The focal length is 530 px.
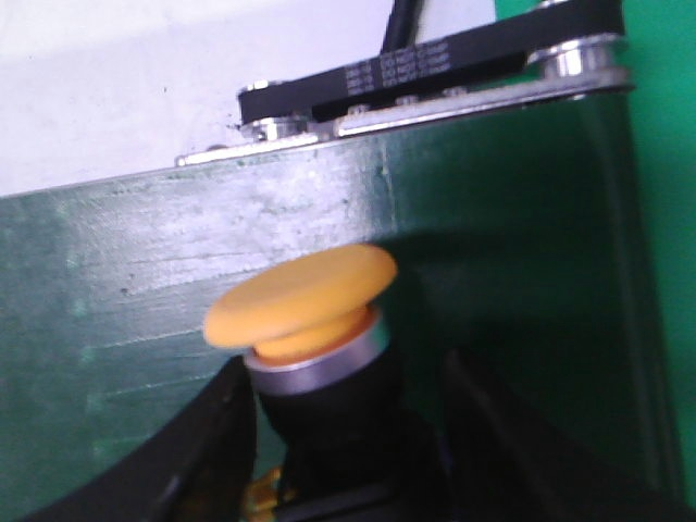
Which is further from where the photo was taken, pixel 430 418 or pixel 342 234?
pixel 342 234

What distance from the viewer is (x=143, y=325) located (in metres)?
0.160

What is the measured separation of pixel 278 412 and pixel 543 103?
105 millimetres

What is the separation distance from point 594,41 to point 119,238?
0.142 m

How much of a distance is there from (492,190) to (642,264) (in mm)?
43

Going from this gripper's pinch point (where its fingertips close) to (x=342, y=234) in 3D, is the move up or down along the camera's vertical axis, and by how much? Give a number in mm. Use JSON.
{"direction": "up", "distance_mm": 36}

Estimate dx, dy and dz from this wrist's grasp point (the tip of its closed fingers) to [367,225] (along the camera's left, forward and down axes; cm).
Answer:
(-0.3, 3.3, -3.8)

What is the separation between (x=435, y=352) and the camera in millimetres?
148

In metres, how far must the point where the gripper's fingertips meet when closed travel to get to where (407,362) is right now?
0.035

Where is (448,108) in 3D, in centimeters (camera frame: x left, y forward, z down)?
(-2.8, 14.6, -3.8)

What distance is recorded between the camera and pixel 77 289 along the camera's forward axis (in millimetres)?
163

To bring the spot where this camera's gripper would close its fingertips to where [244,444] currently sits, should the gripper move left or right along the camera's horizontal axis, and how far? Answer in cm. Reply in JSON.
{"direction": "left", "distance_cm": 1.8}

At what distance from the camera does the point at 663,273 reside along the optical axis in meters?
0.204

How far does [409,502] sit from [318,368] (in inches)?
1.05

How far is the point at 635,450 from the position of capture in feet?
0.469

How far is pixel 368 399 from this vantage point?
0.096 metres

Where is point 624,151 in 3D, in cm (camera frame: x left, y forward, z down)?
(-7.3, 14.2, -2.5)

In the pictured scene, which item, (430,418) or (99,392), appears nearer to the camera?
(430,418)

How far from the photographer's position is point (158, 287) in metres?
0.159

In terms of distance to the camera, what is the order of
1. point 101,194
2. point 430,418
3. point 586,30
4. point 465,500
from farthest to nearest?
point 101,194
point 586,30
point 430,418
point 465,500

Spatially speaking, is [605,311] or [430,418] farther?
[605,311]

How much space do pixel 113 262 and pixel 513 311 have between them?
11.6 centimetres

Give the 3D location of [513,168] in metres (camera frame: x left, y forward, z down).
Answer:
(-0.045, 0.143, -0.021)

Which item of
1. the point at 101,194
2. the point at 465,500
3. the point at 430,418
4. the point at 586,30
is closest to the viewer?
the point at 465,500

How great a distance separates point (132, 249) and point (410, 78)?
9.6cm

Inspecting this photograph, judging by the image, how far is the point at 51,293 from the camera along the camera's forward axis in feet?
0.538

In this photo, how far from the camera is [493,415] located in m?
0.084
